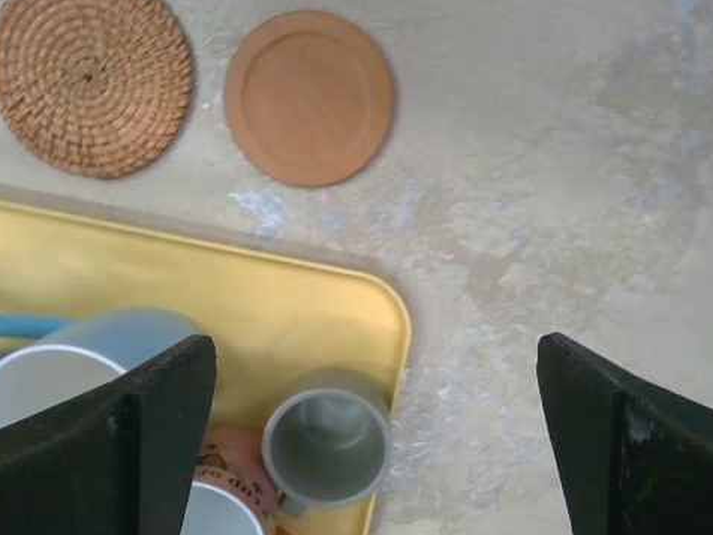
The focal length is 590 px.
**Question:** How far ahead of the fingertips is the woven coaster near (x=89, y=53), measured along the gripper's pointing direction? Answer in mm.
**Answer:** Around 205 mm.

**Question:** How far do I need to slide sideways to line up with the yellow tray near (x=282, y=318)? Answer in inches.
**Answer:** Left: 2.2 in.

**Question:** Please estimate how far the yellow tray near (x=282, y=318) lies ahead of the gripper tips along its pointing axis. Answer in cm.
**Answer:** Around 11.5 cm.

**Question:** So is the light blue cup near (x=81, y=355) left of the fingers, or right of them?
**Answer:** Left.

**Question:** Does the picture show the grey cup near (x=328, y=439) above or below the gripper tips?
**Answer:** Below.

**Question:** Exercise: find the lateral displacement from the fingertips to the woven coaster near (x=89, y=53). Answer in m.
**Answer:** Left: 0.152 m.

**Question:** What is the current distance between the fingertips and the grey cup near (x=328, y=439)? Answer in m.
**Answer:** Around 0.213 m.

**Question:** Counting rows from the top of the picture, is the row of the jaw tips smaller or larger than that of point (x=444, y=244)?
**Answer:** Larger.

